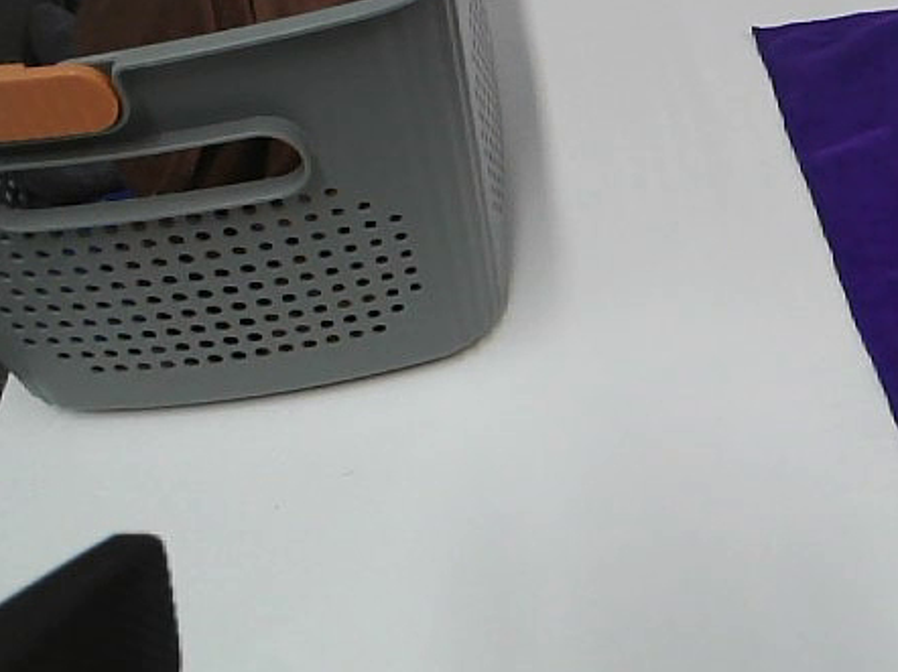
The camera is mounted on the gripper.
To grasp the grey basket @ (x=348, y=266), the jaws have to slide left.
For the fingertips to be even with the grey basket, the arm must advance 289 millimetres.
